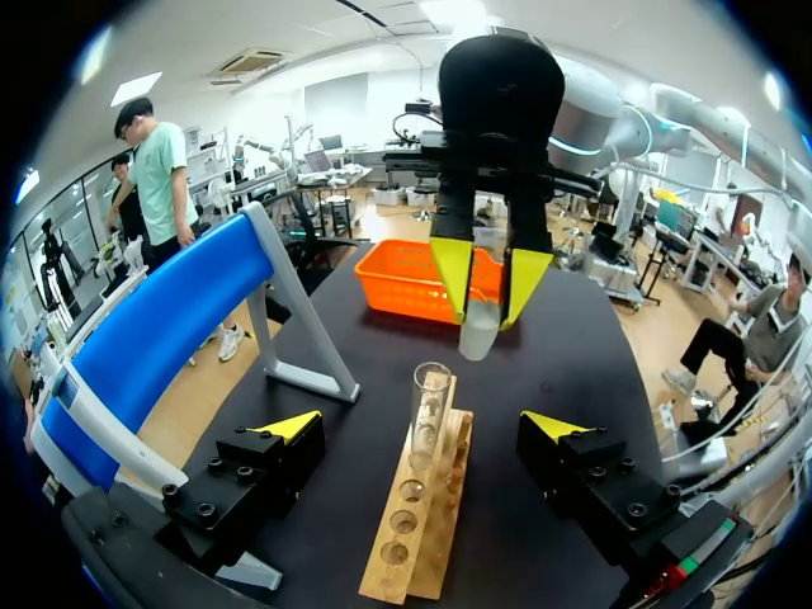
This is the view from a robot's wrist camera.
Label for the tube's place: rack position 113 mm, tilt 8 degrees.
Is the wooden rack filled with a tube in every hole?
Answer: No, several of the holes in the rack are empty.
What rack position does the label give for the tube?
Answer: The label gives a rack position of 113 mm.
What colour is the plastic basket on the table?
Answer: The basket is orange.
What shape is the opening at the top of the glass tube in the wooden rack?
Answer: Round
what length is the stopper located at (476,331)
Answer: Around 3.0 centimeters
